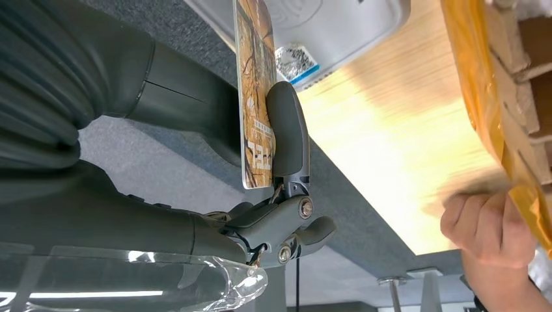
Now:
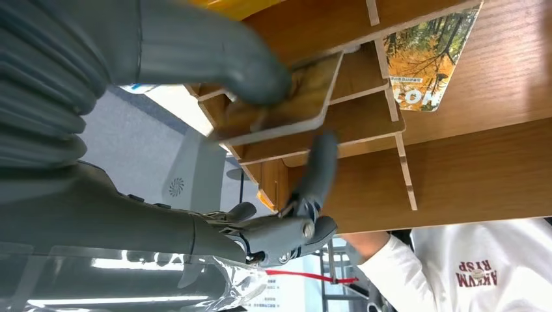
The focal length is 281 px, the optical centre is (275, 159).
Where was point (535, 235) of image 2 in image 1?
out of view
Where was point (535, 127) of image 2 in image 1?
out of view
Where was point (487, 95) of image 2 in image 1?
out of view
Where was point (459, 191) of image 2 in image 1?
out of view
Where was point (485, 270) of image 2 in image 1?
out of view
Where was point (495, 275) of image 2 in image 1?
out of view
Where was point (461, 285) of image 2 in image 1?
out of view
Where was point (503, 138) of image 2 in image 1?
out of view
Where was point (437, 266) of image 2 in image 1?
out of view
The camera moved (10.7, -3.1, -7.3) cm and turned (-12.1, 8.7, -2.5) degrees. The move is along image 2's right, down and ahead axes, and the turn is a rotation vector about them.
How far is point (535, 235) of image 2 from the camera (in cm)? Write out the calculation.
Same point in image 1: out of view, so can't triangulate
Depth by eye ≈ 67.3 cm
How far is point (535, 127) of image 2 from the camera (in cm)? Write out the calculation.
Same point in image 1: out of view, so can't triangulate
Depth by eye ≈ 17.9 cm
